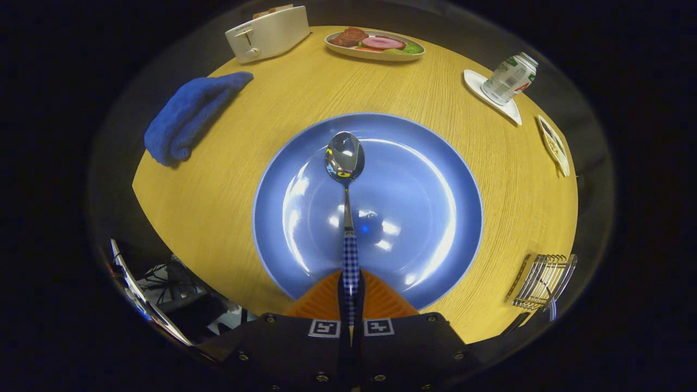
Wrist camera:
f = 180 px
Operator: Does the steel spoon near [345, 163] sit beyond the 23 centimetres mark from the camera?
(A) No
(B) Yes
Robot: A
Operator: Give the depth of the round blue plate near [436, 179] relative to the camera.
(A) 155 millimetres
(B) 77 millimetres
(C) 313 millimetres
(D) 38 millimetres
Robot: A
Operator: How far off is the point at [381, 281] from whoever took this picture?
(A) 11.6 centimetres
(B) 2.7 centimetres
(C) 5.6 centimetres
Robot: A
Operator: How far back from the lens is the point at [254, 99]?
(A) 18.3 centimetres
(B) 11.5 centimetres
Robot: A
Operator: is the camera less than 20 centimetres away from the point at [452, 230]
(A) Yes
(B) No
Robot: A
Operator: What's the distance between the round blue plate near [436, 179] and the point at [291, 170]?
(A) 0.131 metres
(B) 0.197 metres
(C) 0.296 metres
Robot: A
